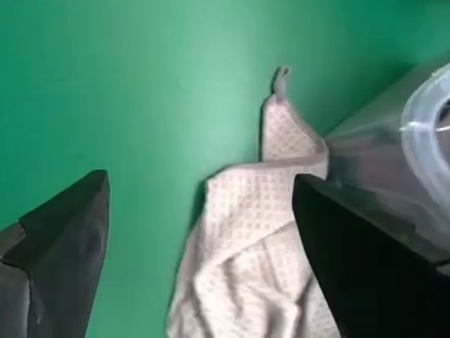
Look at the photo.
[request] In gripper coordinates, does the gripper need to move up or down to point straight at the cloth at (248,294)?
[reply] Down
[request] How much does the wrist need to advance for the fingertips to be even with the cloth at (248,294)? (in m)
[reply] 0.120 metres
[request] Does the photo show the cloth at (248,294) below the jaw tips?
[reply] Yes
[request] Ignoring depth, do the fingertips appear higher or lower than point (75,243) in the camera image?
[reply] Higher
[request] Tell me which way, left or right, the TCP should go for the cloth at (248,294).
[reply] Right
